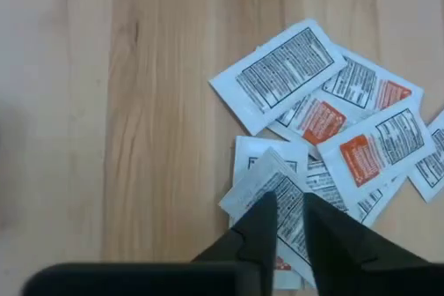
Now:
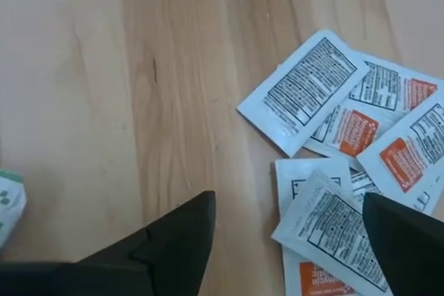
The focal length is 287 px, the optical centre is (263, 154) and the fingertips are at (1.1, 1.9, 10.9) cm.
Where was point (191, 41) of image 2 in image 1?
[176, 11]
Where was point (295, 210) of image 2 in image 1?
[245, 183]
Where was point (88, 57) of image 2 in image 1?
[75, 10]
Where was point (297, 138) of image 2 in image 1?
[262, 119]
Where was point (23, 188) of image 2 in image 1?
out of view
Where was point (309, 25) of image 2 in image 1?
[295, 13]
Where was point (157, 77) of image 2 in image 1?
[138, 39]
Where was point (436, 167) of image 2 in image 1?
[394, 168]
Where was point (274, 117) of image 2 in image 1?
[244, 95]
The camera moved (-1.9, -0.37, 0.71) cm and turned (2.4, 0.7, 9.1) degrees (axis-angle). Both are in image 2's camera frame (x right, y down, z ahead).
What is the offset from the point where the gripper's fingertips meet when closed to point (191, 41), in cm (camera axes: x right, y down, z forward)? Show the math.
In image 1: (176, 11)
Lens distortion: small
With the camera's turn undone = (176, 11) rotated by (-2.4, -0.7, -9.1) degrees = (154, 41)
Shift in x = 154 - 191 = -37 px
Pixels from centre = 154 - 263 = -109 px
Depth = (focal length * move right - pixels from centre * move ahead) / shift = (287 * (-1.9) - (-109) * 0.71) / (-37) = (-545.3 - (-77.39)) / (-37) = -467.91 / (-37) = 12.6 cm
Right of the camera = (x - centre x) * depth / focal length = (191 - 263) * 12.6 / 287 = -3.2 cm
Down from the camera = (y - centre y) * depth / focal length = (41 - 154) * 12.6 / 287 = -5.0 cm
From the fingertips = (right, down, depth) - fingertips = (-3.2, -5.0, 12.6) - (1.1, 1.9, 10.9) = (-4.3, -6.9, 1.7) cm
If I closed now, would that point be between the fingertips? no
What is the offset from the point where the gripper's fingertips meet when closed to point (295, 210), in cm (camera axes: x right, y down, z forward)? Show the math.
In image 1: (245, 183)
Lens distortion: small
With the camera's turn undone = (245, 183) rotated by (-2.4, -0.7, -9.1) degrees = (247, 198)
Shift in x = 247 - 295 = -48 px
Pixels from centre = 247 - 263 = -16 px
Depth = (focal length * move right - pixels from centre * move ahead) / shift = (287 * (-1.9) - (-16) * 0.71) / (-48) = (-545.3 - (-11.36)) / (-48) = -533.94 / (-48) = 11.1 cm
Right of the camera = (x - centre x) * depth / focal length = (295 - 263) * 11.1 / 287 = 1.2 cm
Down from the camera = (y - centre y) * depth / focal length = (210 - 154) * 11.1 / 287 = 2.2 cm
From the fingertips = (right, down, depth) - fingertips = (1.2, 2.2, 11.1) - (1.1, 1.9, 10.9) = (0.1, 0.3, 0.2) cm
If I closed now, would that point be between the fingertips? yes
